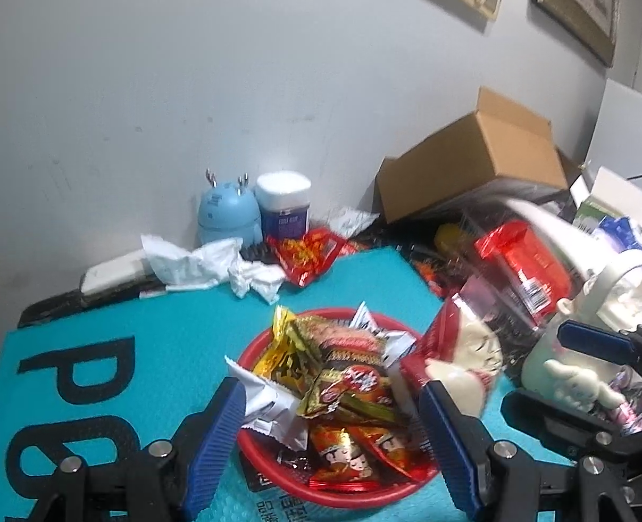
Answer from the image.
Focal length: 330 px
* **the red basket at (345, 500) depth from viewpoint (meters):** 0.16
* **the red packet at (309, 253) depth (from camera) (meters):** 0.42
* **the cream teapot at (570, 365)/the cardboard box at (475, 174) closer to camera:** cream teapot
* **the teal mat at (119, 312) depth (meters):** 0.34
* **the point at (183, 74) depth (from camera) (meters):** 0.33
* **camera-to-blue deer-eared gadget at (228, 209) distance (meters):** 0.39
